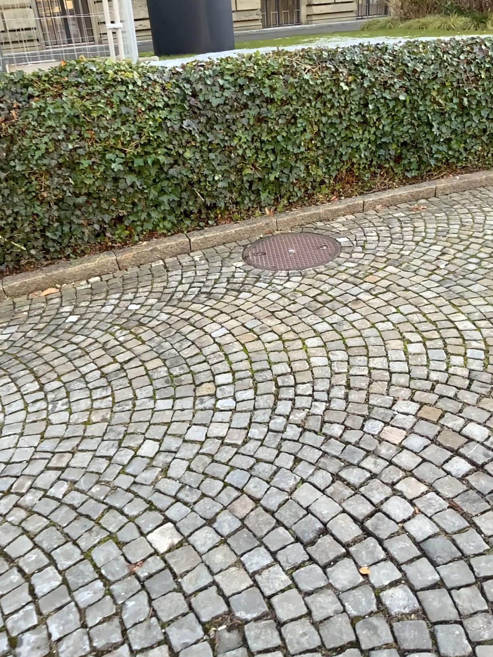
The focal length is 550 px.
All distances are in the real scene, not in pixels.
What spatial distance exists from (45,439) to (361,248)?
2583 millimetres

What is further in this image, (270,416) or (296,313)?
(296,313)

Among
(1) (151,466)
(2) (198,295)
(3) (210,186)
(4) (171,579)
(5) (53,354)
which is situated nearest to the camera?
(4) (171,579)

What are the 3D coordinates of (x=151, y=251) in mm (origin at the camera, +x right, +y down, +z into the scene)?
(-750, -610, 4324)

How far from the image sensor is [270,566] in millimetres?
1830

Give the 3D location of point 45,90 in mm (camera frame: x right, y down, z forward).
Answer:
(-1473, -1741, 3997)

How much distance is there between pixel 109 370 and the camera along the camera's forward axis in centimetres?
302

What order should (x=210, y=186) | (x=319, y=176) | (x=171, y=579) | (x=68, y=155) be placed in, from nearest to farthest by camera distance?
1. (x=171, y=579)
2. (x=68, y=155)
3. (x=210, y=186)
4. (x=319, y=176)

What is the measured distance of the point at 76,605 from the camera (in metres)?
1.78

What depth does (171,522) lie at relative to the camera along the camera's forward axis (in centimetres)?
205

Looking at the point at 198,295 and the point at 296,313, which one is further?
the point at 198,295

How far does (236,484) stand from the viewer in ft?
7.16

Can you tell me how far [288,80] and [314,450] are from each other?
330 cm

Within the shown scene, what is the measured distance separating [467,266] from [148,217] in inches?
94.5

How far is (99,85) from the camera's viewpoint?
160 inches

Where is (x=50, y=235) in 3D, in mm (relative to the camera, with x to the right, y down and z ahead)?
(-1492, -707, 4170)

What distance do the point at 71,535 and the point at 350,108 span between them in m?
4.02

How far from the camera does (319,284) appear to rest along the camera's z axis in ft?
11.9

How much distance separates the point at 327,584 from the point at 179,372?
1.44m

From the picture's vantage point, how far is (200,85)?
13.9ft

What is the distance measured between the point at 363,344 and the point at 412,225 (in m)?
1.79

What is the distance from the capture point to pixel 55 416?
2704 millimetres

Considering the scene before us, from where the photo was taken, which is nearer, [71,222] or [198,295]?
[198,295]
